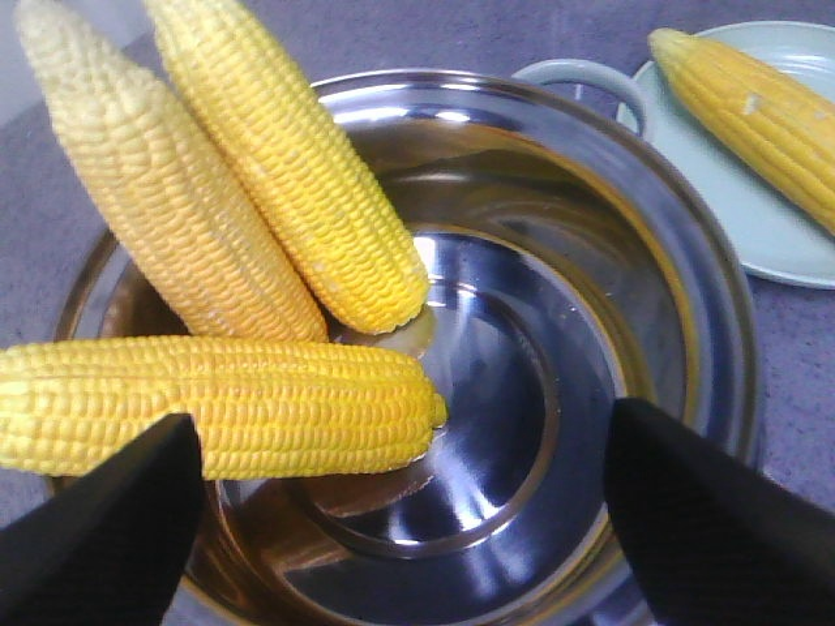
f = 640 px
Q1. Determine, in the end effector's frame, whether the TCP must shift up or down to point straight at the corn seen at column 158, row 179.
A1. up

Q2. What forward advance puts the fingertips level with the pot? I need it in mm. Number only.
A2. 169

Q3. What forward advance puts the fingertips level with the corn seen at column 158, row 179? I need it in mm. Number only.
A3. 108

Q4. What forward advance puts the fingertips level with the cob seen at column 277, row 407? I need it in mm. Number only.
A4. 87

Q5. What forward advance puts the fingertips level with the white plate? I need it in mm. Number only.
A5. 240

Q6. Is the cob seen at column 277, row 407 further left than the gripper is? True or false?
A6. true

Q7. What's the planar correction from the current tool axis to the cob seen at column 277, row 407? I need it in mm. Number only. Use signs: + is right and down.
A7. -41, 47

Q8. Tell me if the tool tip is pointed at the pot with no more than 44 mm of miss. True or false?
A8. false

